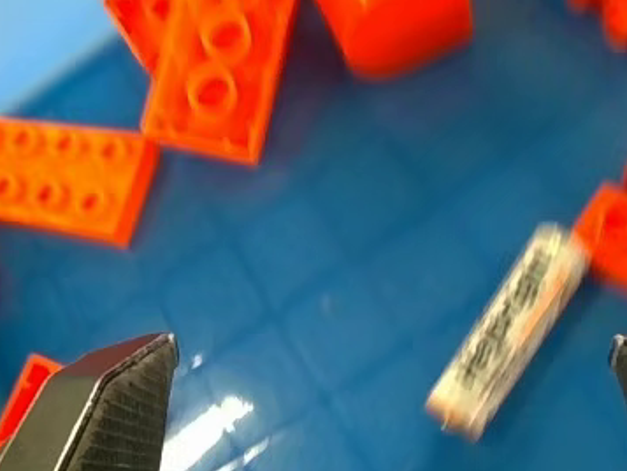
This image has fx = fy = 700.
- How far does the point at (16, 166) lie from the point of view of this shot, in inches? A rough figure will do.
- Its depth is about 8 in.
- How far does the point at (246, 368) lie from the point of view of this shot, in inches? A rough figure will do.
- Its depth is about 7 in.
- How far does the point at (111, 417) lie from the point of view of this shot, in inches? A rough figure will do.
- Its depth is about 3 in.
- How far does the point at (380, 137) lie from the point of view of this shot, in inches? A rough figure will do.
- Its depth is about 7 in.
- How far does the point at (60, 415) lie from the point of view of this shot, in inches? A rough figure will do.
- Its depth is about 3 in.
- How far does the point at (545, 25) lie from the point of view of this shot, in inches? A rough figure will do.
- Its depth is about 7 in.
